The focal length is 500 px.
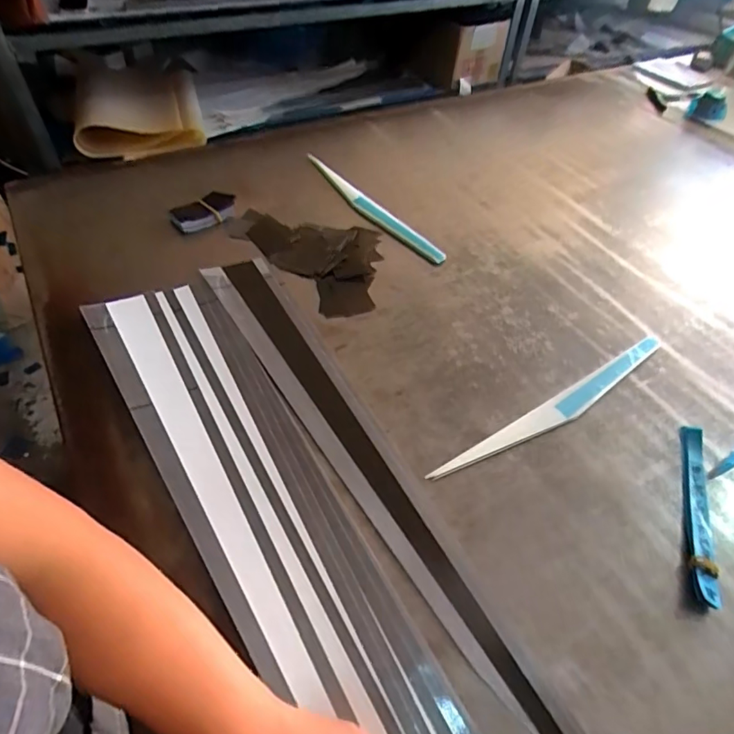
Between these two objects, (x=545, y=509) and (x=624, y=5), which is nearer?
(x=545, y=509)

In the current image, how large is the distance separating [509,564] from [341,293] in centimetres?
43.5

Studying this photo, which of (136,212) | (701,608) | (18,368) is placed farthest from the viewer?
(18,368)

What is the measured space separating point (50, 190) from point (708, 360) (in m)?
1.094

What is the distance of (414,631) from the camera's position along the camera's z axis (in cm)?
45.0

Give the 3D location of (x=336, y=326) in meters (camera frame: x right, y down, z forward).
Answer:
(-0.042, -0.057, 0.697)

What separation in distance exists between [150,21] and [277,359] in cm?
118.4

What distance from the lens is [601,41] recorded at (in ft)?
7.291

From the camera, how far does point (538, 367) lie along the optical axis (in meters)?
0.679

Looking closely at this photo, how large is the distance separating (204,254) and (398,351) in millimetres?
395

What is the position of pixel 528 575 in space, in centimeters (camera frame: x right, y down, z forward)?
(16.1, 20.7, 49.2)

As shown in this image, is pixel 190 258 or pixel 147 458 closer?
pixel 147 458

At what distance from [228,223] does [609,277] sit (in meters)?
0.634

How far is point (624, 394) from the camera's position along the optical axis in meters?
0.642

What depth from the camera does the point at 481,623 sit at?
1.511 feet

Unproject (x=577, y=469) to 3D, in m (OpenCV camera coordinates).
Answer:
(0.244, 0.118, 0.575)

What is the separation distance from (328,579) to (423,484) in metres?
0.143

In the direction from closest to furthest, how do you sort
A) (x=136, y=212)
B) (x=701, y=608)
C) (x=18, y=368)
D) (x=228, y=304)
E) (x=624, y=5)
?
(x=701, y=608) < (x=228, y=304) < (x=136, y=212) < (x=18, y=368) < (x=624, y=5)

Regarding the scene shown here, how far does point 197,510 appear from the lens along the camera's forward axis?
511 millimetres

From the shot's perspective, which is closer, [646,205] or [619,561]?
[619,561]

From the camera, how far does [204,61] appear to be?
2.001 metres

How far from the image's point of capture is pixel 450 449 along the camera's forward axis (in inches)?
22.68

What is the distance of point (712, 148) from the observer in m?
1.141
